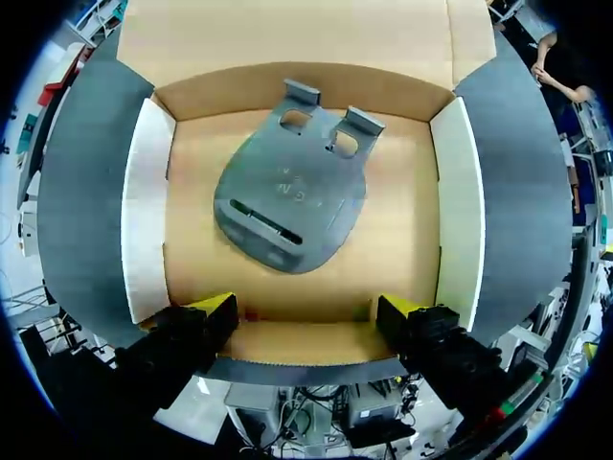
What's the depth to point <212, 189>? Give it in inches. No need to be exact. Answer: 4 in
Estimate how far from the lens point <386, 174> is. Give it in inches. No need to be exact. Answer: 4 in
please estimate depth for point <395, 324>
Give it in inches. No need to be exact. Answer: 3 in
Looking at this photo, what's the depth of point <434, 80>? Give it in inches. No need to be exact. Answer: 3 in
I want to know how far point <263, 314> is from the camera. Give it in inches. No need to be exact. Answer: 4 in
